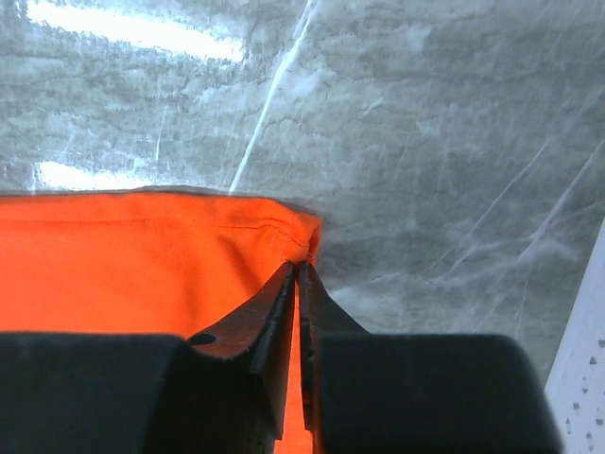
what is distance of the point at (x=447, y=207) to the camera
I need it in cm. 14 centimetres.
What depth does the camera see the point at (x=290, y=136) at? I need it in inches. 5 inches.
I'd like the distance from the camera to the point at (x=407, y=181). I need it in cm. 14 centimetres.
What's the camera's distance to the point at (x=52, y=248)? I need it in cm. 16 centimetres.
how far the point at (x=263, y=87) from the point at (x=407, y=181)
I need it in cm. 6 centimetres.
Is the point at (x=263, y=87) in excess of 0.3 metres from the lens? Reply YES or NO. NO.
